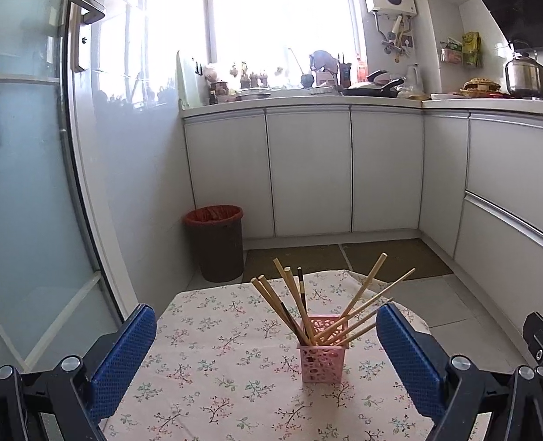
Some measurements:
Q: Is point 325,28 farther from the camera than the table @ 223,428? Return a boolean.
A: True
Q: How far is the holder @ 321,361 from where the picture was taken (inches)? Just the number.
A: 14.7
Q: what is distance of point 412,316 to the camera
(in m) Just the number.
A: 0.520
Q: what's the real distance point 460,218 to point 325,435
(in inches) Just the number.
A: 40.3
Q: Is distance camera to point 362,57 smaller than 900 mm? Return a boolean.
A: False
